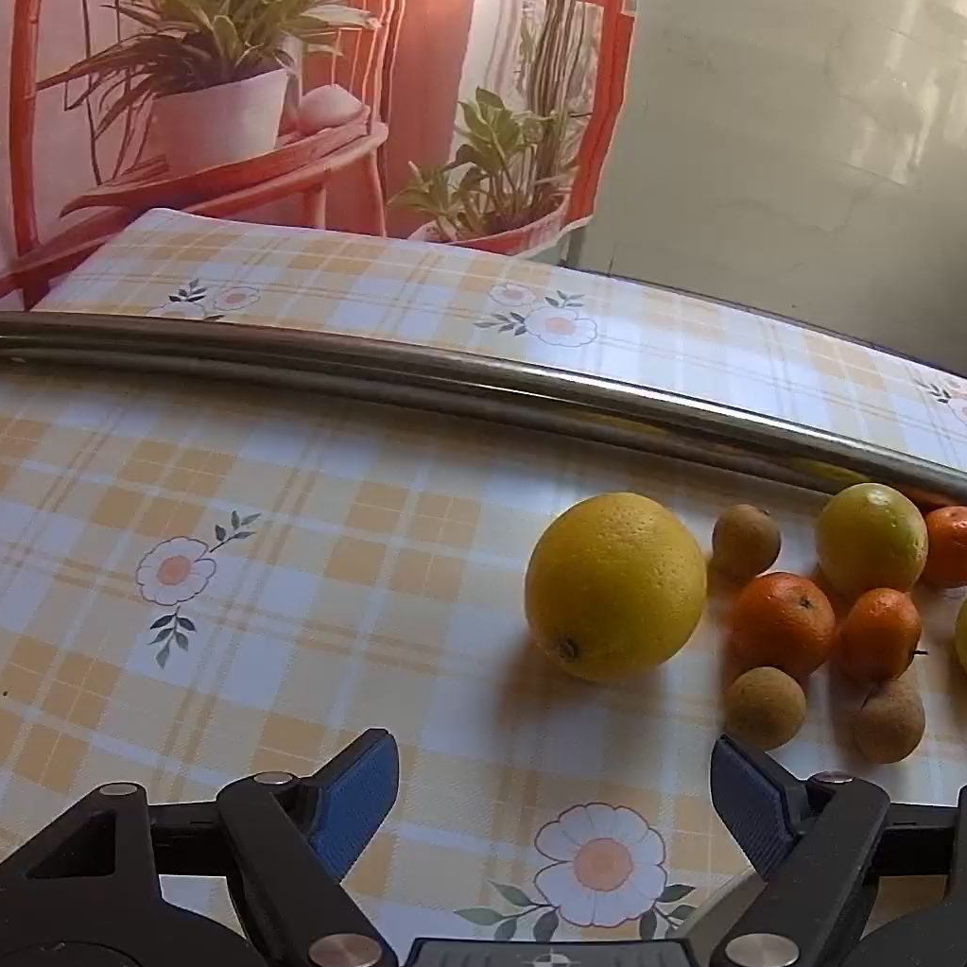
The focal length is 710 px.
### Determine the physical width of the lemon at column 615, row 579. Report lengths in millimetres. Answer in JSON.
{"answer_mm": 55}

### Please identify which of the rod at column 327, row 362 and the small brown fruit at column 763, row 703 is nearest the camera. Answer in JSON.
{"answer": "small brown fruit"}

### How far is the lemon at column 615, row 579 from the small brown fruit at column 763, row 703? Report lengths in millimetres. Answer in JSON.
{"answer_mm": 64}

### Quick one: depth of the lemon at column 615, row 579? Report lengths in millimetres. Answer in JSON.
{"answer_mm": 198}

